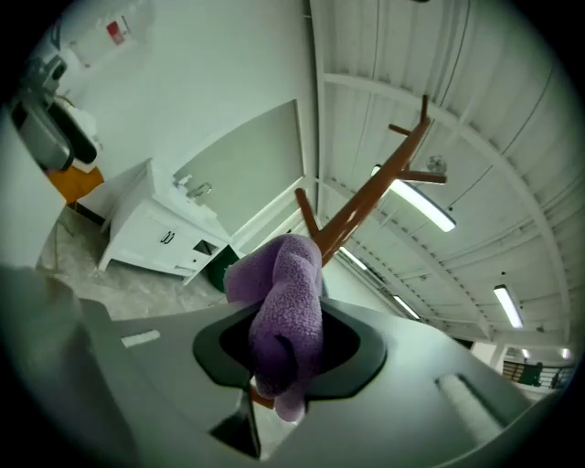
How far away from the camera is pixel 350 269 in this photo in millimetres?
4235

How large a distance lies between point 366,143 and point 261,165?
4.776 ft

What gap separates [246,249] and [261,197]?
1.275 meters

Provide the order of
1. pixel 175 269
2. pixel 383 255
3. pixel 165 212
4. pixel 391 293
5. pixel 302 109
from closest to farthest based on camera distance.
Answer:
pixel 165 212, pixel 175 269, pixel 302 109, pixel 383 255, pixel 391 293

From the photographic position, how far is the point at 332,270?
439.5 cm

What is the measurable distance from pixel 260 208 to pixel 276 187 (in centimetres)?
46.5

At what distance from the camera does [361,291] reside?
3980 millimetres

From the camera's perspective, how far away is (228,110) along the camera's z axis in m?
0.926

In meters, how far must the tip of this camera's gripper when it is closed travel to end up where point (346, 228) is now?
0.098

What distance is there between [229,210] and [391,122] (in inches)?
91.81

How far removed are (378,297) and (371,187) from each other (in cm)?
507.4

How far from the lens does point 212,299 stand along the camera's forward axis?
1509 mm

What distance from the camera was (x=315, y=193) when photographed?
331.7 centimetres

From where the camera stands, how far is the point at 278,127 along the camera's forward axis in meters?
1.509

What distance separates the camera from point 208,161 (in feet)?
3.860

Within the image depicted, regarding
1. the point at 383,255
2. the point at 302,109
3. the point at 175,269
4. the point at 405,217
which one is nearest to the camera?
the point at 175,269

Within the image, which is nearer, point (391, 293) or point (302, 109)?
point (302, 109)

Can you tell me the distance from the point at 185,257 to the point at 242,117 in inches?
56.49

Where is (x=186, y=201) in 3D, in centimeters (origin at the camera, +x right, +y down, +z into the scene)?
(-97.7, -25.1, 105.6)

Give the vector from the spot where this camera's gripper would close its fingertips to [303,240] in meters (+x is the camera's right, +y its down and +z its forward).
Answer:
(0.015, -0.043, 0.007)

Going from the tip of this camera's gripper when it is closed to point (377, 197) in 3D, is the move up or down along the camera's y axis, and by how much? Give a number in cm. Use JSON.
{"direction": "up", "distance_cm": 9.6}

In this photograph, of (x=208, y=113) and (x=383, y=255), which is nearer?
(x=208, y=113)

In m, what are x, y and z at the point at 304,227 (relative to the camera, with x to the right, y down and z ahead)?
(0.353, -0.061, 4.217)

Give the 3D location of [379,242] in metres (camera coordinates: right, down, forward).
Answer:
(1.979, 0.312, 2.845)

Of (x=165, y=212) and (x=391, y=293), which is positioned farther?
(x=391, y=293)

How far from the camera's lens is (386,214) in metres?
2.164

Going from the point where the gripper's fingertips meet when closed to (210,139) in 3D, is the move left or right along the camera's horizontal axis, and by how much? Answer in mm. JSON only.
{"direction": "left", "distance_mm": 746}
